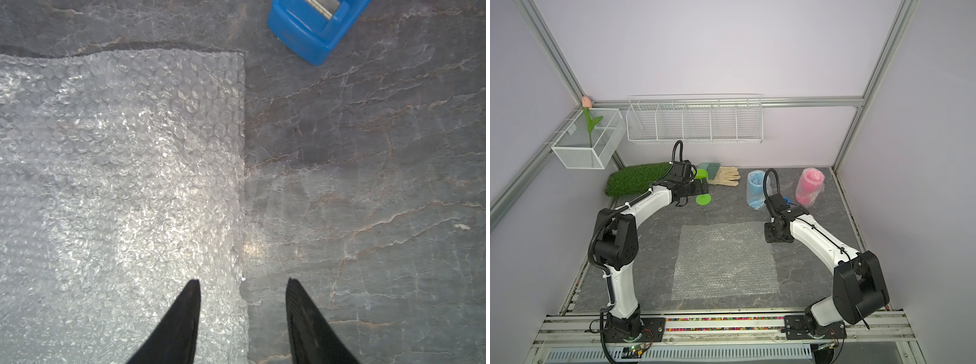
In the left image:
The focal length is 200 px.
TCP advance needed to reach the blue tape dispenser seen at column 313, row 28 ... 3.6 in
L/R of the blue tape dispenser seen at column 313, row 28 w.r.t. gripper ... right
